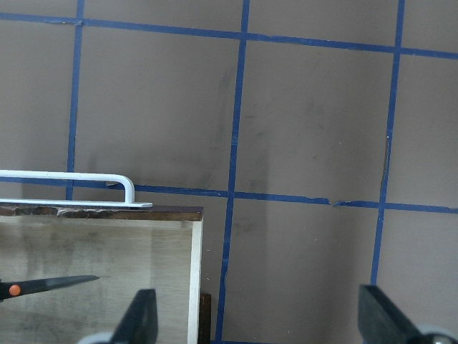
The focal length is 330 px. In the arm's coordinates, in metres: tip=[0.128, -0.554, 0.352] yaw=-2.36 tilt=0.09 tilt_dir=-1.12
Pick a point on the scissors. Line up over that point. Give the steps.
Scissors: pixel (10, 289)
Where the gripper would land: (233, 207)
Error right in the image ≈ -0.215 m
Error up in the image ≈ -0.050 m
Image right, in the arm's axes = (cos(yaw), sin(yaw)) = (cos(-2.36), sin(-2.36)) = (-0.710, -0.704)
Image up, in the arm's axes = (-sin(yaw), cos(yaw)) = (0.704, -0.710)
Move = error right × image right + error up × image up = -0.215 × (-0.710, -0.704) + (-0.050) × (0.704, -0.710) = (0.117, 0.187) m
Goal = tip + move = (0.128, -0.554) + (0.117, 0.187) = (0.245, -0.367) m
Distance to move = √(0.117² + 0.187²) = 0.221 m
Lined up already (within 0.02 m)? 0.221 ≥ 0.02, so no
